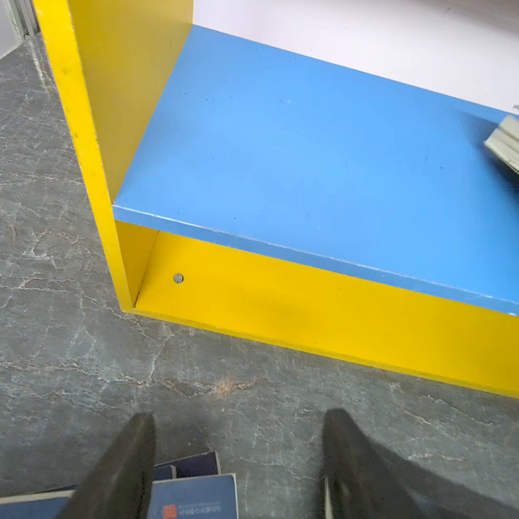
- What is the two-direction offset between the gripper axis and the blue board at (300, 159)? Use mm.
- Right 48 millimetres, up 37 millimetres
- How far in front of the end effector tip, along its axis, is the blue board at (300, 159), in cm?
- ~16.1 centimetres
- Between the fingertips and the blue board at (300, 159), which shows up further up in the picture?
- The blue board at (300, 159)
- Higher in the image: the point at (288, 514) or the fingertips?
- The fingertips
